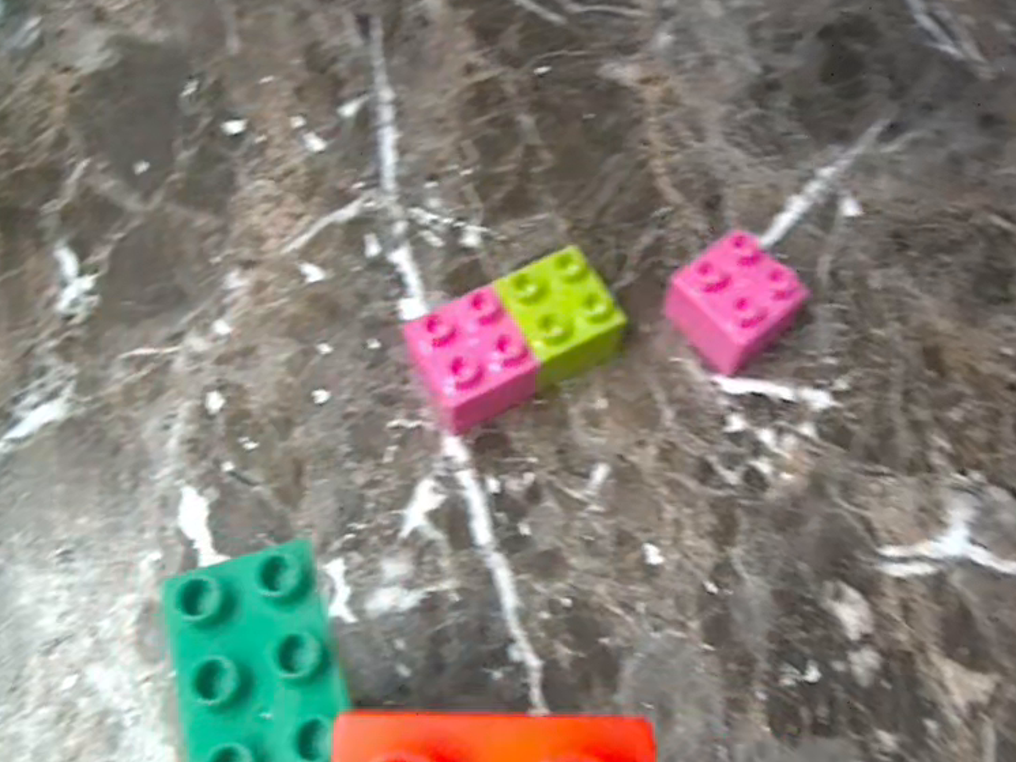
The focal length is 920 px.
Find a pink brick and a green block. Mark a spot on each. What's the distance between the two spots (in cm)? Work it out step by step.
Pink brick: pixel (732, 295), depth ≈ 29.4 cm
Green block: pixel (559, 301), depth ≈ 29.1 cm
Difference in the image plane ≈ 5.6 cm
Depth difference = 29.4 − 29.1 = 0.3 cm
Straight-line distance = √(difference in the image plane² + depth difference²) = √(5.6² + 0.3²) = 5.6 cm
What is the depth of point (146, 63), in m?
0.353
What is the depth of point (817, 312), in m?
0.316
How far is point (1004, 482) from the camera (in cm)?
29.2
